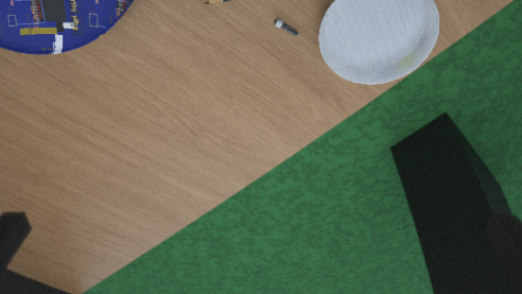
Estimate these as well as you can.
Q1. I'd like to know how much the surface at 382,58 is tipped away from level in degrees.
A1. 0°

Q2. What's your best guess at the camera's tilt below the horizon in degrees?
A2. 42°

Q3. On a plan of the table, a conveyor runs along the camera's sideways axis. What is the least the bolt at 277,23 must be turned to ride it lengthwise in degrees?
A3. 35°

